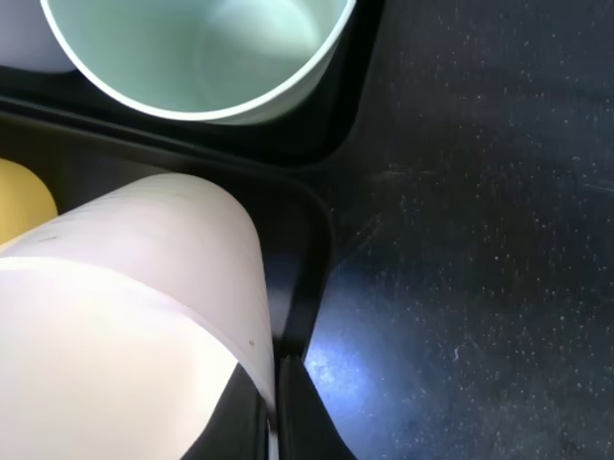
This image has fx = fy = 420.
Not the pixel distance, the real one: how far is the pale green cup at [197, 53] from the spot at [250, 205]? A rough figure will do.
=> 7 cm
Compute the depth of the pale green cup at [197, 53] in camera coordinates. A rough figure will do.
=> 18 cm
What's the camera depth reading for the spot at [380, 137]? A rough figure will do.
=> 18 cm
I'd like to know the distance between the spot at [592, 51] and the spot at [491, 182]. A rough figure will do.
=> 6 cm
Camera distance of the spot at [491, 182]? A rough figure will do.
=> 18 cm
